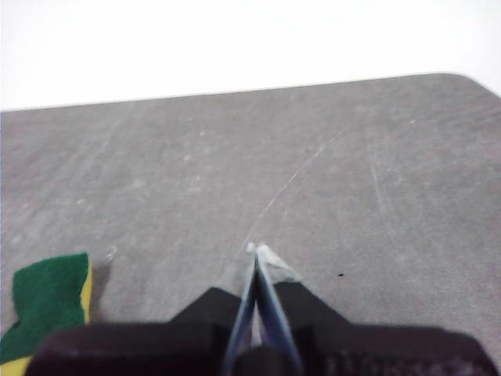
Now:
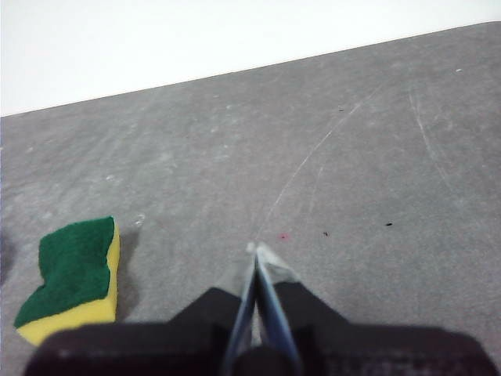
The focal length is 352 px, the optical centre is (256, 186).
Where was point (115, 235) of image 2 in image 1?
[89, 272]
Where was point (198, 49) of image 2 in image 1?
[174, 69]
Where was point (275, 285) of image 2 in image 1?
on the gripper
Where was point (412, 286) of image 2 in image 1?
hidden
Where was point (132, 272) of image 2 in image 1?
[104, 309]
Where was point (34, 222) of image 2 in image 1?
[3, 246]
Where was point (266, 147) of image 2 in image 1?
[236, 183]
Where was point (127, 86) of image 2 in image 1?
[99, 97]
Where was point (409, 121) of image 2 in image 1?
[366, 170]
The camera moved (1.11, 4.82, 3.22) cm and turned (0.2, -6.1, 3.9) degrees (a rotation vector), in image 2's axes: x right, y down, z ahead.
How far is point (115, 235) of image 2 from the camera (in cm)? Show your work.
Same point in image 1: (89, 272)
Lens distortion: small
With the camera's turn undone = (89, 272) rotated by (-0.2, 6.1, -3.9) degrees = (139, 279)
Disparity in y = 279 − 235 = 44 px
Pixels from centre = 279 − 186 = 93 px
Depth = (focal length × move down − pixels from centre × move ahead) / disparity = (352 × 4.82 − 93 × 3.22) / 44 = (1696.64 − 299.46) / 44 = 1397.18 / 44 = 31.8 cm
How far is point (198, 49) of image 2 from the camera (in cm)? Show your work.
Same point in image 1: (174, 69)
Lens distortion: small
With the camera's turn undone = (174, 69) rotated by (-0.2, 6.1, -3.9) degrees = (205, 77)
Disparity in y = 77 − 49 = 28 px
Pixels from centre = 77 − 186 = -109 px
Depth = (focal length × move down − pixels from centre × move ahead) / disparity = (352 × 4.82 − (-109) × 3.22) / 28 = (1696.64 − (-350.98)) / 28 = 2047.62 / 28 = 73.1 cm
